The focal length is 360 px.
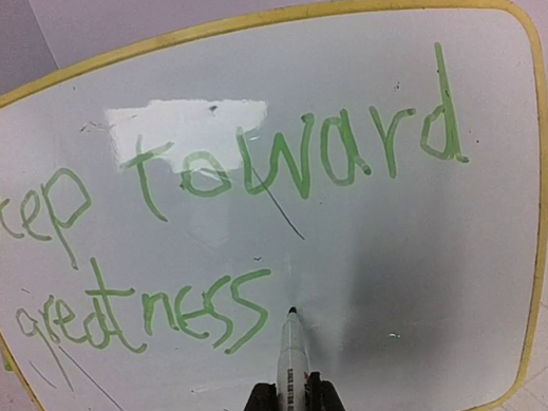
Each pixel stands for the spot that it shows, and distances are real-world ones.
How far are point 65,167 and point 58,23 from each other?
27.25 inches

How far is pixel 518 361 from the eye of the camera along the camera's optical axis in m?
0.150

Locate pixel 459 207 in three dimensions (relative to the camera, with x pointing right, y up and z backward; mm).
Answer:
(74, -1, -132)

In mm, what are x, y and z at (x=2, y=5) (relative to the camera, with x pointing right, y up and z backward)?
(-573, 421, -540)

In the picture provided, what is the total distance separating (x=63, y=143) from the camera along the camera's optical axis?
13.4cm

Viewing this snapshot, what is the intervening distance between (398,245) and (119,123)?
119 millimetres

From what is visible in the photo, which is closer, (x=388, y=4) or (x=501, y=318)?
(x=388, y=4)

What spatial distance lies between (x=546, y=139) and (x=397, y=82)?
2.85 inches

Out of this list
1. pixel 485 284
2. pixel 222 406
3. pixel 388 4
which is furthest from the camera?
pixel 222 406

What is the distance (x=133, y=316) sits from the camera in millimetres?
153

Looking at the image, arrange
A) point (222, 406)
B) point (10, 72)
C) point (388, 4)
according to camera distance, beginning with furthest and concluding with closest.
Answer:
1. point (10, 72)
2. point (222, 406)
3. point (388, 4)

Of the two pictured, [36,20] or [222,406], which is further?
[36,20]

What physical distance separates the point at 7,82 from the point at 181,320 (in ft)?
2.520

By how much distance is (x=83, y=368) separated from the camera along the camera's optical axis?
0.538 feet

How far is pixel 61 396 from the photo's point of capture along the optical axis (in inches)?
6.76

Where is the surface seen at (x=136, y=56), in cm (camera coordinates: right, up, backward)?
(-5.2, 5.6, -12.4)

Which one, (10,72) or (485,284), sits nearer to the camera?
(485,284)

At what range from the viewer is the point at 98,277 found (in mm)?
149

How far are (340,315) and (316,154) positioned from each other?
0.068 m

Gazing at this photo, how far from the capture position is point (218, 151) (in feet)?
0.433

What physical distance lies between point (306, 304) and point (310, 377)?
0.179ft

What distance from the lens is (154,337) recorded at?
0.155 metres

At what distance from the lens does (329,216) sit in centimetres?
13.6
